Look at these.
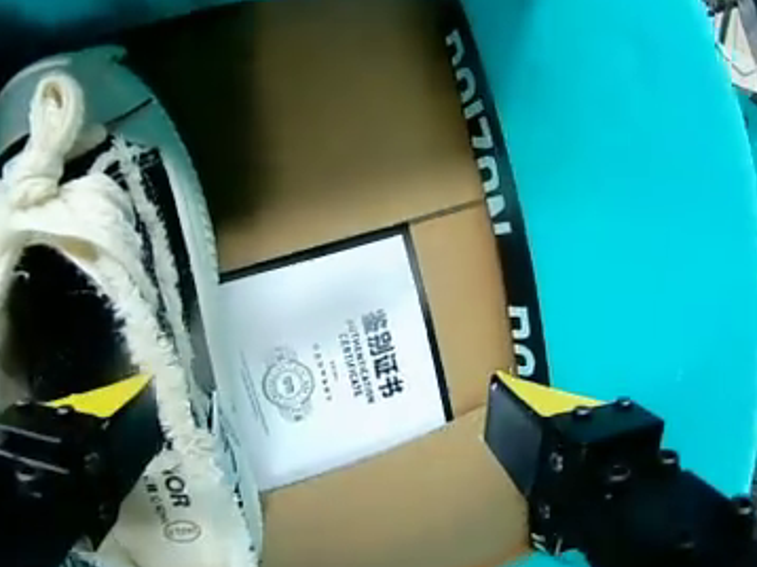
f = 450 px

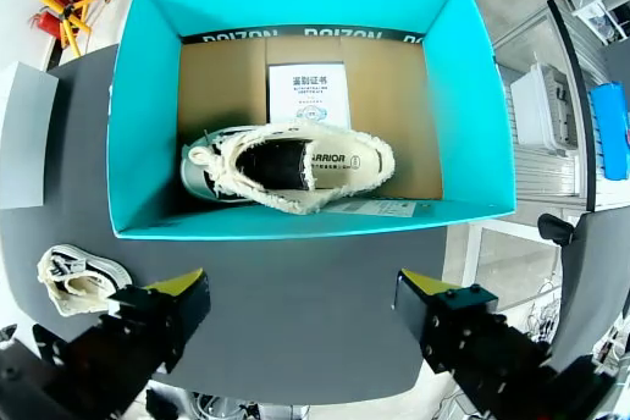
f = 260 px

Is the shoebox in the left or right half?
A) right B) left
B) left
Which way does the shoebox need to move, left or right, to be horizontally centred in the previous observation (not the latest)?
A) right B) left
B) left
